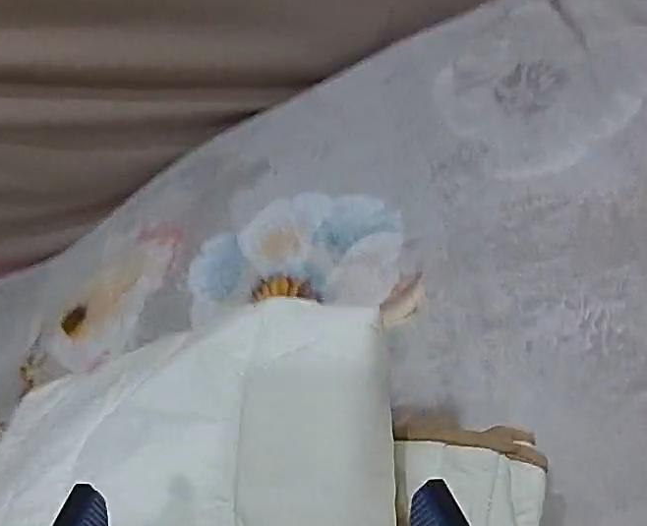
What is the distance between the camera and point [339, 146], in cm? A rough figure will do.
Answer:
50 centimetres.
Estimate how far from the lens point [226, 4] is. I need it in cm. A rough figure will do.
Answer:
51 centimetres.
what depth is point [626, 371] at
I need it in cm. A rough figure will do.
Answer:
26 centimetres.
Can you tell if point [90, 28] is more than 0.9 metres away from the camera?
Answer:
No.
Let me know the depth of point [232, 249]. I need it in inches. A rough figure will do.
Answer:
18 inches.
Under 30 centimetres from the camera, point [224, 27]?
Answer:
No.
